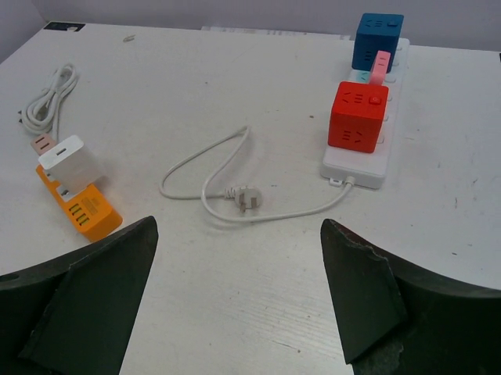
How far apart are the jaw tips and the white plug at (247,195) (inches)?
9.3 inches.
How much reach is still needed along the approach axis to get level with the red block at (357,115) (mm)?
206 millimetres.
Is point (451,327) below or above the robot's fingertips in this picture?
Below.
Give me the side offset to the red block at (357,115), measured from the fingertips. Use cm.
Right by 12.6 centimetres.
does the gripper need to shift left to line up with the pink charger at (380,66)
Nope.
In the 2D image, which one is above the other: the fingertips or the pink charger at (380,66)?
The pink charger at (380,66).
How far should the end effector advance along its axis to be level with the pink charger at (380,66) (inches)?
11.5 inches.
